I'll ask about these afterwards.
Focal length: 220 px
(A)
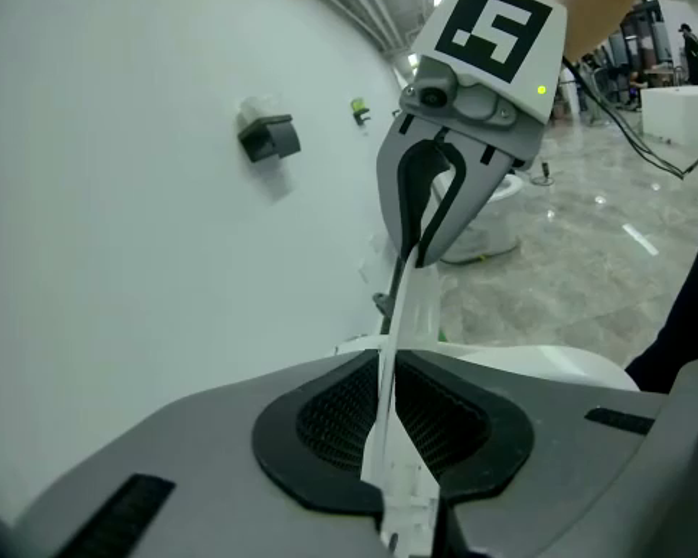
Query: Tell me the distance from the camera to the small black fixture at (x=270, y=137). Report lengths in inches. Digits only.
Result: 21.5
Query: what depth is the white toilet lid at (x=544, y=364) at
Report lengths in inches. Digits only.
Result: 12.9
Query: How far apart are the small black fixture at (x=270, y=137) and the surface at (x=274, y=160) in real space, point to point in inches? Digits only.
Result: 5.2
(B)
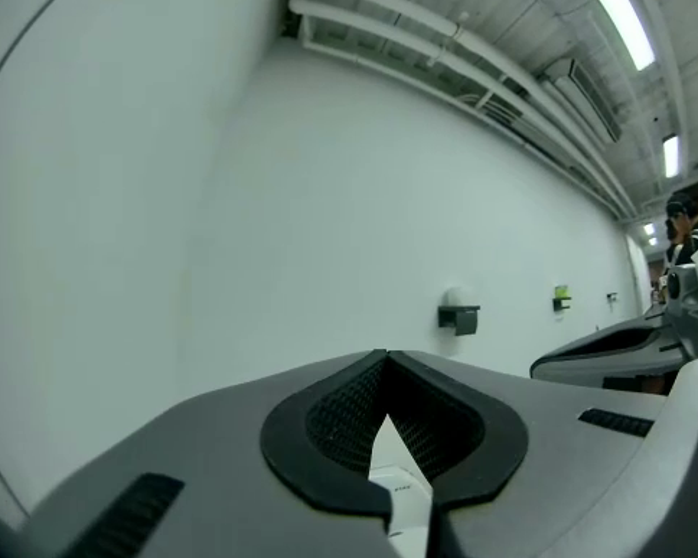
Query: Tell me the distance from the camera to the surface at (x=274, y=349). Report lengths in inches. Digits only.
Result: 30.0
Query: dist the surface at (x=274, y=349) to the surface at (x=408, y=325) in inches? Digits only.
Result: 21.0
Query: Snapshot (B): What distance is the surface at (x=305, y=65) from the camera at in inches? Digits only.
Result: 34.7
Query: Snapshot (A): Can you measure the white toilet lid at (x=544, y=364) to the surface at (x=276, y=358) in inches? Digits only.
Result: 25.2
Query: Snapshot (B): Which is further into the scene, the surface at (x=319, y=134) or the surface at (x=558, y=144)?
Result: surface at (x=558, y=144)
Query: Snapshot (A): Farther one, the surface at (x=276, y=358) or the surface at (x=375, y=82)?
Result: surface at (x=375, y=82)
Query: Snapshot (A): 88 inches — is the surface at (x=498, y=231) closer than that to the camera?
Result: Yep
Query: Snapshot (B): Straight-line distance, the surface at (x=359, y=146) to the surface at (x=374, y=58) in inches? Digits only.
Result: 35.1
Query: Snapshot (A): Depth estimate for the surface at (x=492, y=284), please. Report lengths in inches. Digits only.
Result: 40.4
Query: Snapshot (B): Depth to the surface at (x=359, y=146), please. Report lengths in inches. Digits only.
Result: 36.4
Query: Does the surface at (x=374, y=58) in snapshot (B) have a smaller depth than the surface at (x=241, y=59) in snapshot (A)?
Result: Nope
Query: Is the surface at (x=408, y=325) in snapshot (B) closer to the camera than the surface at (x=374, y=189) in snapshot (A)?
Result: Yep
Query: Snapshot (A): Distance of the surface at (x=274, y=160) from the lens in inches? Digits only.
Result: 26.6
